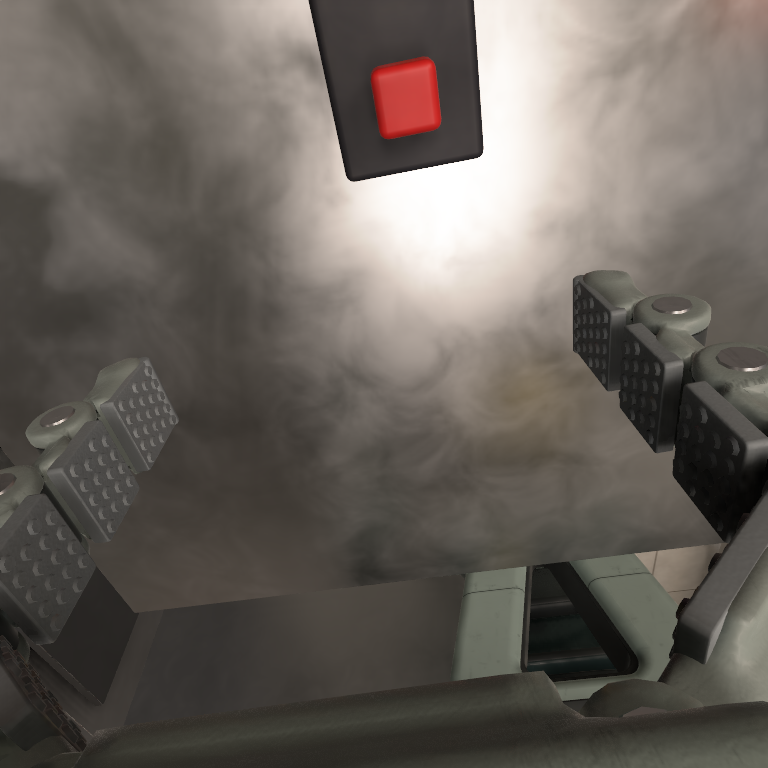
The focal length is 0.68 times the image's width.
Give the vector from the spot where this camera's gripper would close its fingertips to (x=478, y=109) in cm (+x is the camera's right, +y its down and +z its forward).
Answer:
(5.0, -12.0, 10.1)

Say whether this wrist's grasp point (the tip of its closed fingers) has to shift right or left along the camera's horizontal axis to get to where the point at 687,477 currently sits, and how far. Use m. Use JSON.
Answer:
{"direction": "right", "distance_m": 0.062}

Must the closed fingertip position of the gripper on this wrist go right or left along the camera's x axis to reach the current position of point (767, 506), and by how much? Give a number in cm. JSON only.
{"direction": "right", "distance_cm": 5.5}

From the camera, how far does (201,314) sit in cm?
35.0

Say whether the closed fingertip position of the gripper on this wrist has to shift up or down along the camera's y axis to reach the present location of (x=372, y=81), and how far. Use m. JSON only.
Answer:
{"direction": "up", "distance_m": 0.118}

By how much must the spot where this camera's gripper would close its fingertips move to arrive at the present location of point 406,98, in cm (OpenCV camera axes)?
(1.5, -11.3, 7.7)

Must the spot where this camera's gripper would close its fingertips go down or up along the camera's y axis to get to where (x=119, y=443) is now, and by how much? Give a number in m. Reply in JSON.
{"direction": "down", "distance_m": 0.024}

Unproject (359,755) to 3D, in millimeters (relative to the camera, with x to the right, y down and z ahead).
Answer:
(-2, 29, 41)

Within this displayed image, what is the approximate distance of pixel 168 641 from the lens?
1.361 m

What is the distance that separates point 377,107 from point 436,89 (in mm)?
26

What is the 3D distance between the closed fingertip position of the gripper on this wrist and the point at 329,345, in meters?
0.218

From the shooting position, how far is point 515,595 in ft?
2.066

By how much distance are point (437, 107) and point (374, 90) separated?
2.8 centimetres

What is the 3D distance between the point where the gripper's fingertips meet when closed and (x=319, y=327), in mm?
212

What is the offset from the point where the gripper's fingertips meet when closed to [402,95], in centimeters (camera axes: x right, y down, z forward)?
(1.4, -11.3, 7.6)

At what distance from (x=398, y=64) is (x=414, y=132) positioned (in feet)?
0.088

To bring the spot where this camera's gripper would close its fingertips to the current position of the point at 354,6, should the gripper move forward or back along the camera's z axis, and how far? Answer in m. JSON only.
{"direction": "forward", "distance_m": 0.077}

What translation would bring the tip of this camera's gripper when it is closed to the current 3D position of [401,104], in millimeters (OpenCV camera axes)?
(13, -111, 78)

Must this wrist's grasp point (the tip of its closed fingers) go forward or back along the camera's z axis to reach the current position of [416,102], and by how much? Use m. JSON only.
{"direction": "forward", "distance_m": 0.078}

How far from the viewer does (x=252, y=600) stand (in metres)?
1.414
